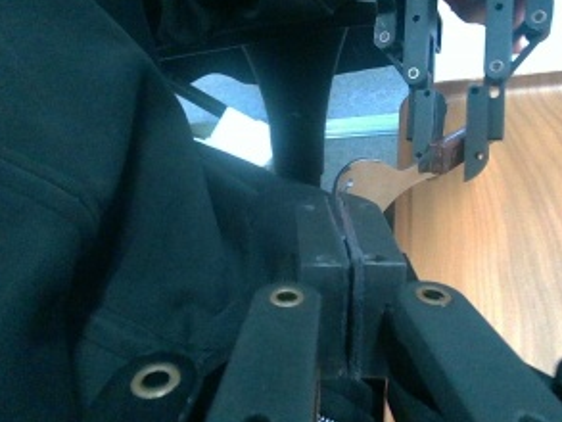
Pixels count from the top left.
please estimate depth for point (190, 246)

0.242 m

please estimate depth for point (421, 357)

0.062 m

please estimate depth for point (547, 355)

0.185 m

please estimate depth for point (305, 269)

0.081 m

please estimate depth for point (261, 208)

0.291 m

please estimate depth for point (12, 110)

0.176 m

